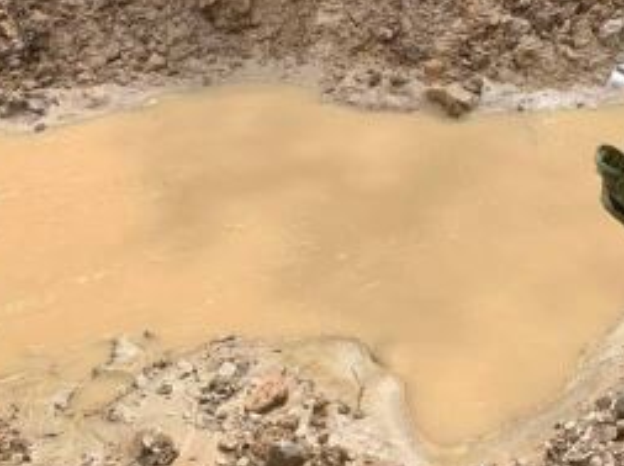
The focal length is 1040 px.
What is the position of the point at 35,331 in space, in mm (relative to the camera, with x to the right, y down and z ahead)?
(-1240, 435, 4985)

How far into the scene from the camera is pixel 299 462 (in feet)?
12.4

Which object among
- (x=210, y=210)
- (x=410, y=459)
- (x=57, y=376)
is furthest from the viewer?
(x=210, y=210)

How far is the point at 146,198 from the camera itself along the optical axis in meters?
5.94

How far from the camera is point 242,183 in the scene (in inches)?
235

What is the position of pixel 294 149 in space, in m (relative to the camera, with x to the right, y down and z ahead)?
(-0.10, -0.51, 6.35)

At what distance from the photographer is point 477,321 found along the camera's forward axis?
184 inches

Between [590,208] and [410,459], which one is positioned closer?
[410,459]

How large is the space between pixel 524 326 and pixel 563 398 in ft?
1.72

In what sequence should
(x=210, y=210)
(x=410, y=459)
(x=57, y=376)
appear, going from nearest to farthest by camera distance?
(x=410, y=459), (x=57, y=376), (x=210, y=210)

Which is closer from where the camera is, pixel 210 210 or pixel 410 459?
pixel 410 459

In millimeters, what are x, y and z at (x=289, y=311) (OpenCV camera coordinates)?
(-94, 356, 4903)

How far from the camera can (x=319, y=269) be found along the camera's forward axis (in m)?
5.16

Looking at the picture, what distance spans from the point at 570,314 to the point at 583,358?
1.08 ft

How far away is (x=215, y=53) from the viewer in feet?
24.4

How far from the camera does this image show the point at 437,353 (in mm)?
4519

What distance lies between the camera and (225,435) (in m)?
4.06

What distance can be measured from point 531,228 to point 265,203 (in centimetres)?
146

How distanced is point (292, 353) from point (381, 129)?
2.32 meters

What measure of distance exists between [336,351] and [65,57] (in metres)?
3.74

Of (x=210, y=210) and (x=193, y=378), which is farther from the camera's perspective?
(x=210, y=210)

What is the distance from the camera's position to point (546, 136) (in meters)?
6.27

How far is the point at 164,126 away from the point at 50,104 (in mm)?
878
